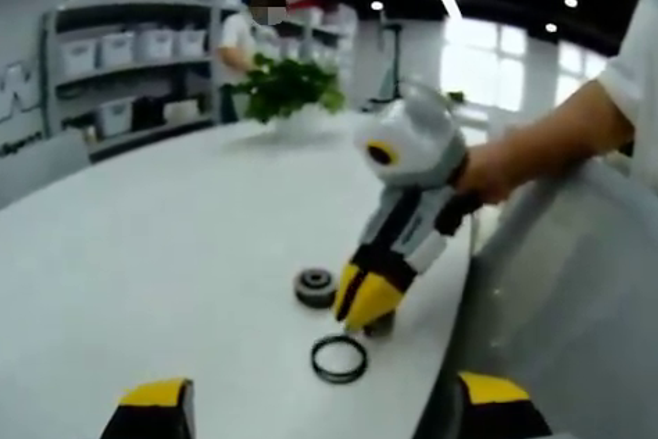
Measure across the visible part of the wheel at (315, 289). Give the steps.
Real size ~ 3.9 cm
Edge pixels: (315, 268), (315, 307)
Size in the image = 307 - 268 = 39 px
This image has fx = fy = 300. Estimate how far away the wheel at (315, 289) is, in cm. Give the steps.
Depth = focal length * real size / size in the image = 300 * 3.9 / 39 = 30.0 cm
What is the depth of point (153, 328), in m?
0.24
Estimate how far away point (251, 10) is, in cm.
134.9
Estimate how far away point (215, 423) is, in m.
0.17
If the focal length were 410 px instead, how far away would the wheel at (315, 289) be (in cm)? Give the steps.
Depth = focal length * real size / size in the image = 410 * 3.9 / 39 = 41.0 cm
